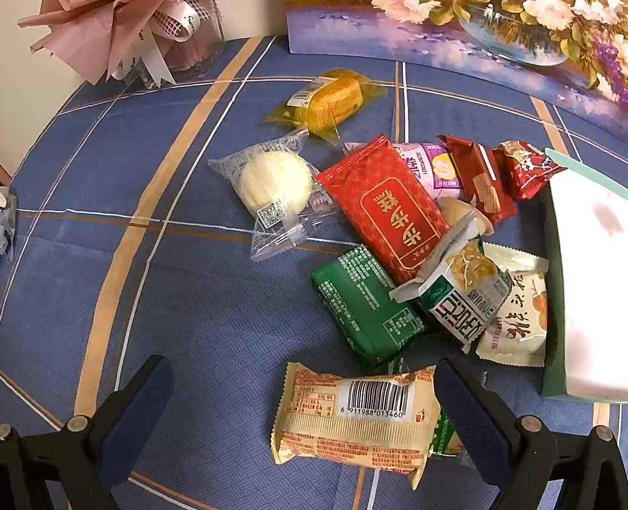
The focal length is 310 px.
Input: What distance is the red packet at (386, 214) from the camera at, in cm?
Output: 20.5 centimeters
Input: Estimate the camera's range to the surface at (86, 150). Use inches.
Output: 12.9 inches
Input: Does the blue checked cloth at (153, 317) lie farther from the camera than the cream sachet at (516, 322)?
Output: Yes
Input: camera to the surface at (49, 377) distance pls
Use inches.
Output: 7.5 inches
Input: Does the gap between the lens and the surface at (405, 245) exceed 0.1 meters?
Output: Yes
